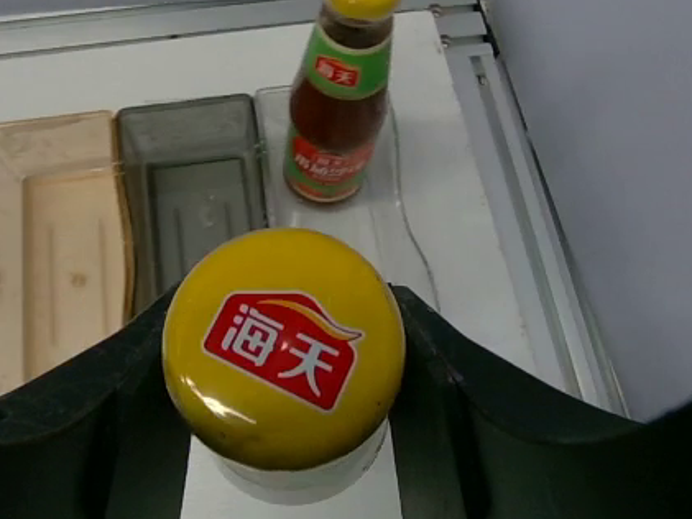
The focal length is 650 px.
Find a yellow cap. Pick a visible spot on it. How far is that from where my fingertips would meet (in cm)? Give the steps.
Where the fingertips would meet: pixel (290, 296), depth ≈ 14.9 cm
Yellow cap: pixel (283, 327), depth ≈ 9.2 cm
Forward = object depth − fingertip depth = 9.2 − 14.9 = -5.7 cm
Right of the fingertips ≈ -0.1 cm
Down from the fingertips ≈ -0.4 cm
Total distance = √(forward² + right² + down²) = √((-5.7)² + (-0.1)² + (-0.4)²) = 5.7 cm
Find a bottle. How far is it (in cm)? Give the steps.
Location: (337, 105)
Edge pixels: (303, 60), (386, 83)
Size in the image = √((386 − 303)² + (83 − 60)²) = 86 px
Real size ≈ 4.0 cm
Distance from the camera = focal length × real size / size in the image = 650 × 4.0 / 86 = 30.2 cm
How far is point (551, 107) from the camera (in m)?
0.462
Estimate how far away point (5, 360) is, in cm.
37.7
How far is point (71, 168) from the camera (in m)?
0.420
